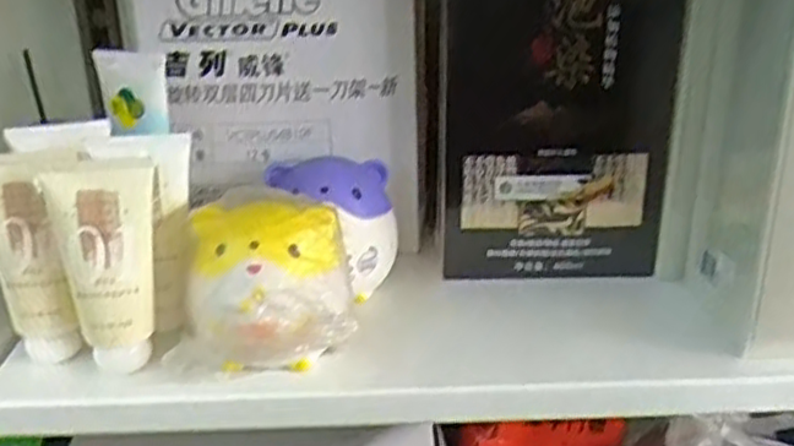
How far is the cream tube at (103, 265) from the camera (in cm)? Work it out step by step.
Edges: (105, 159), (105, 370)
True size ≈ 10.3 cm
Size in pixels = 370 - 159 = 211 px
Focal length ≈ 830 px
Distance = focal length × true size / size in pixels = 830 × 10.3 / 211 = 40.5 cm
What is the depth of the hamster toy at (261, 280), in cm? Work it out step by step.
Edges: (270, 188), (270, 367)
True size ≈ 8.9 cm
Size in pixels = 367 - 188 = 179 px
Distance = focal length × true size / size in pixels = 830 × 8.9 / 179 = 41.3 cm
